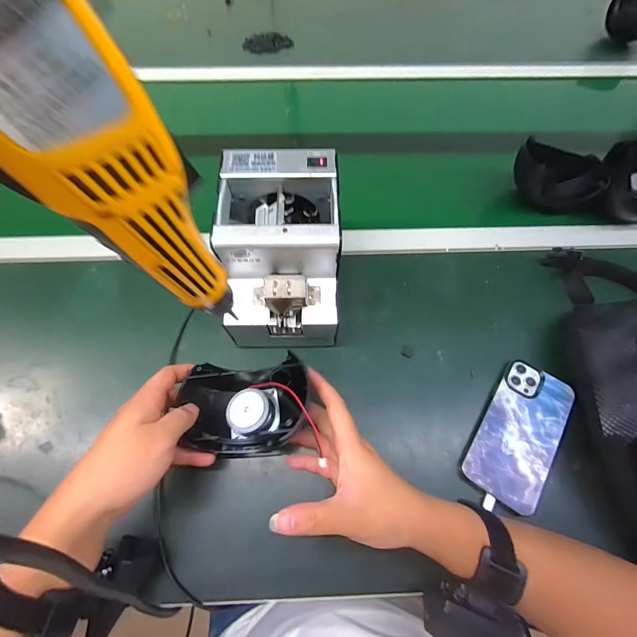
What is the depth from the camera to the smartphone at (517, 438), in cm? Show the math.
Opposite edges: (541, 371), (490, 511)
Real span across the line of sight: about 17.0 cm
Span in the image = sqrt((541 - 490)^2 + (511 - 371)^2) = 149 px
Focal length: about 330 px
Depth = focal length * real span / span in the image = 330 * 17.0 / 149 = 37.7 cm
